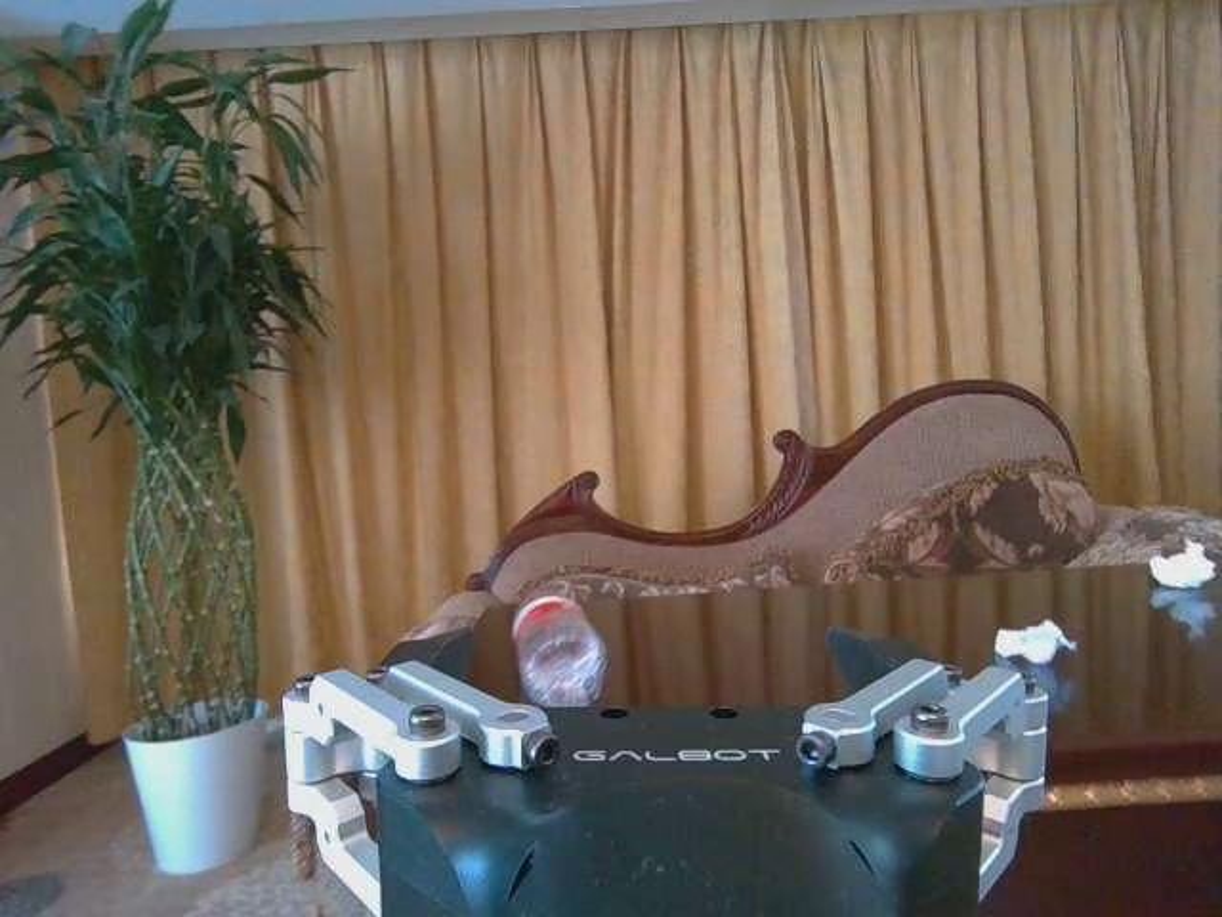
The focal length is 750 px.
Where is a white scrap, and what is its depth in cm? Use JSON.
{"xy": [1037, 644], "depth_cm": 58.4}
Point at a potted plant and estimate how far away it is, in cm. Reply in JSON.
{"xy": [167, 295], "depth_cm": 178.5}
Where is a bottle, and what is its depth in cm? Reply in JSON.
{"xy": [562, 650], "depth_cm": 54.7}
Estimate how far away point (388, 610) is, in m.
2.597
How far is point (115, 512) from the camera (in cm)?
256.4
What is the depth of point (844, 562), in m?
1.831
